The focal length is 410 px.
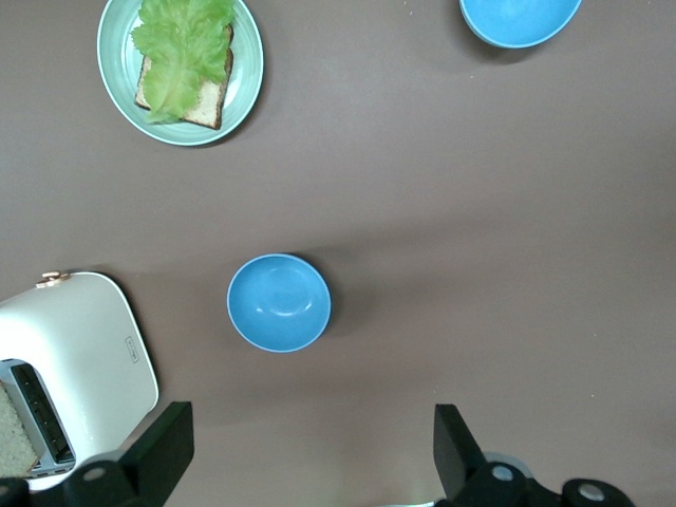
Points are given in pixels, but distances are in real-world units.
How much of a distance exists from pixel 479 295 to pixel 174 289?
0.435 meters

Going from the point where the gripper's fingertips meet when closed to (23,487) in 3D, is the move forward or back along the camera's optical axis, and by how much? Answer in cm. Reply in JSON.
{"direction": "back", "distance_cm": 6.6}

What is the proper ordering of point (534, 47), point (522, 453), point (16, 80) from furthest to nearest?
point (522, 453) → point (16, 80) → point (534, 47)

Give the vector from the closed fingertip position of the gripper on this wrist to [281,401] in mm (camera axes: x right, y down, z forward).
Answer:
(-82, 160, 465)

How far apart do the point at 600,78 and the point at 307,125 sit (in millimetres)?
367

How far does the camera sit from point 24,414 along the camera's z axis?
1.540 ft

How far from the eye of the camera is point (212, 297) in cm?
59.1

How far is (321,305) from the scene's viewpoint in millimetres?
560

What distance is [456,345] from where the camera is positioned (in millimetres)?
595

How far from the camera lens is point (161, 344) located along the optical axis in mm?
613

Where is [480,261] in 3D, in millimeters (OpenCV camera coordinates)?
(191, 5, 563)

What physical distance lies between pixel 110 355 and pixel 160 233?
17.2 centimetres

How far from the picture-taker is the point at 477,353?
597 mm

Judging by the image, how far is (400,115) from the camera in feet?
1.705

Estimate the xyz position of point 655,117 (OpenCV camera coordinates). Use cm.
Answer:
(39.3, -17.6, 50.8)

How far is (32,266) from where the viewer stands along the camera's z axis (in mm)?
590

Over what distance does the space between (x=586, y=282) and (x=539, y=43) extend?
0.319 metres

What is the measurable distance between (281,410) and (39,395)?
0.314 metres

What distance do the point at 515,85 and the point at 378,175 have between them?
20.2cm

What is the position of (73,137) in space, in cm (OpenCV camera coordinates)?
(-35.8, -16.0, 54.2)

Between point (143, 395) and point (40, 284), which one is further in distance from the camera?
point (143, 395)

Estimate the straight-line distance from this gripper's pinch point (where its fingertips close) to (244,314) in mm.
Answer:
411

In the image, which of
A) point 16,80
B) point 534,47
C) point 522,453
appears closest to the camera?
point 534,47

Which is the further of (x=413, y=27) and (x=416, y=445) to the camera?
(x=416, y=445)

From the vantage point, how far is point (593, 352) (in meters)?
0.590

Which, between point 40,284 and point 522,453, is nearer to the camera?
point 40,284

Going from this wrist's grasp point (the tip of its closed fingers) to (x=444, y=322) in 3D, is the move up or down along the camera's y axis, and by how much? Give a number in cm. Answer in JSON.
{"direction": "down", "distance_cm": 3.1}
